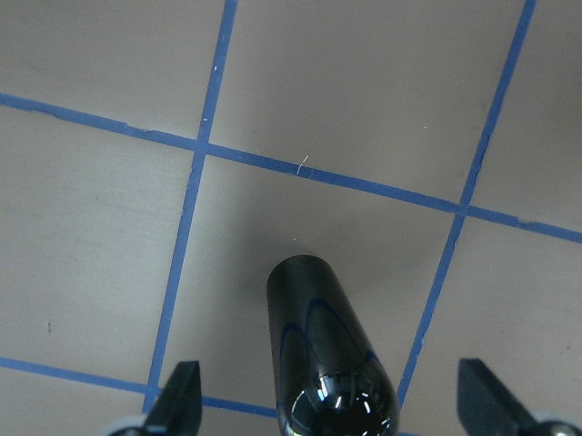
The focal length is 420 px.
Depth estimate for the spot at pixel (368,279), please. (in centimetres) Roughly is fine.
~39 cm

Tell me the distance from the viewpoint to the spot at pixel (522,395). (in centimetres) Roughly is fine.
~43 cm

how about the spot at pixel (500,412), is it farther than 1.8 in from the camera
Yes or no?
Yes

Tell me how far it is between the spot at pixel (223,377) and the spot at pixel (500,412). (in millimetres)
~333 mm

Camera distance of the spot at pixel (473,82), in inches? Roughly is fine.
~14 in

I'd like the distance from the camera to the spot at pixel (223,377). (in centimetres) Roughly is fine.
~41 cm

